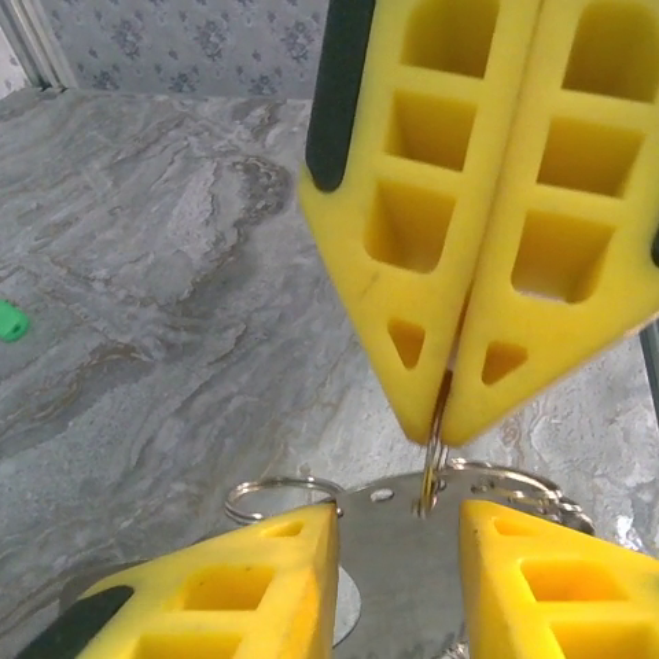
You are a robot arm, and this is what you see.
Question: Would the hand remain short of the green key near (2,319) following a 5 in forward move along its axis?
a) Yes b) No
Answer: a)

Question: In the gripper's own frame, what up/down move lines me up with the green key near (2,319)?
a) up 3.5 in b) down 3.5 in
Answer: b)

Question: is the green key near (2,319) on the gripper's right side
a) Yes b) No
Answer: b)

